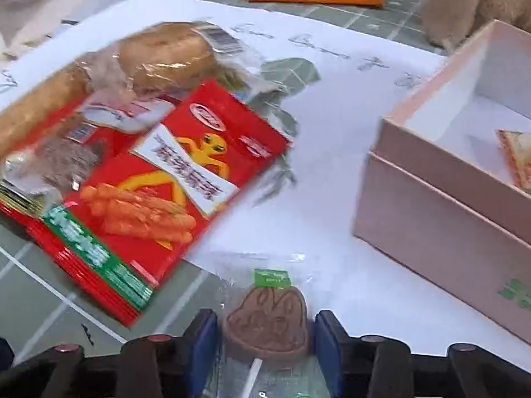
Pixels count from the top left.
### Tell me how wide the red snack pouch at pixel (116, 235) is.
(a) 12.2 centimetres
(b) 5.7 centimetres
(c) 26.1 centimetres
(d) 56.2 centimetres
b

### Is the pink box or the red snack pouch at pixel (116, 235) the nearer one?
(a) the pink box
(b) the red snack pouch
a

